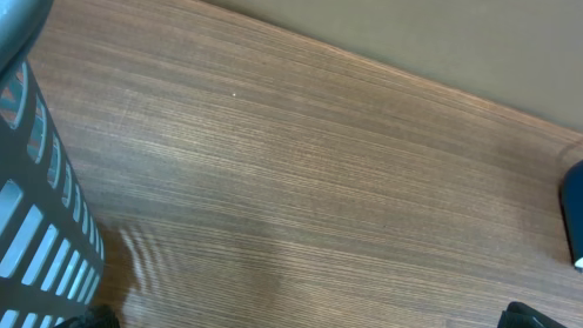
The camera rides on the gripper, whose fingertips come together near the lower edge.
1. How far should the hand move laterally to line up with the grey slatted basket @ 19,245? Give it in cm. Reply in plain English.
The lateral offset of the grey slatted basket @ 19,245 from the gripper fingertips is 11.0 cm to the left.
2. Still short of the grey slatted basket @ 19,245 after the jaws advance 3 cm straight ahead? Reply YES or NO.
YES
